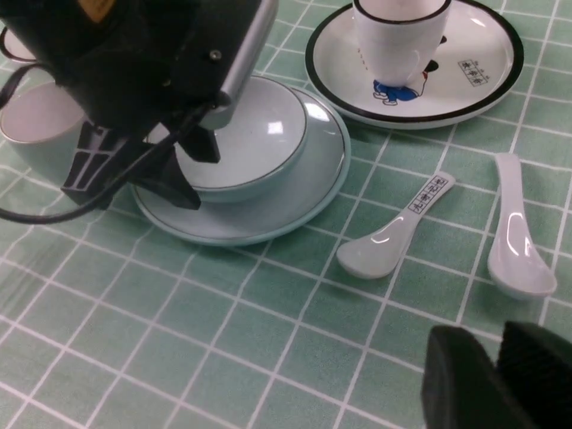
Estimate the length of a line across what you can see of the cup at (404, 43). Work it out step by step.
Physical size: about 6.5 cm
Endpoints: (358, 43), (439, 43)
Size in the image = 439 - 358 = 81 px
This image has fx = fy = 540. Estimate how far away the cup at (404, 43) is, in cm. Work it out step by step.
Distance = focal length * physical size / size in the image = 540 * 6.5 / 81 = 43.3 cm
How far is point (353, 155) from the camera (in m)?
0.453
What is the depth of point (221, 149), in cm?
41.0
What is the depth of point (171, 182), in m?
0.356
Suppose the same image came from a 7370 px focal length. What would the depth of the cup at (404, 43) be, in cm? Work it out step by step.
Distance = focal length * physical size / size in the image = 7370 * 6.5 / 81 = 591.4 cm
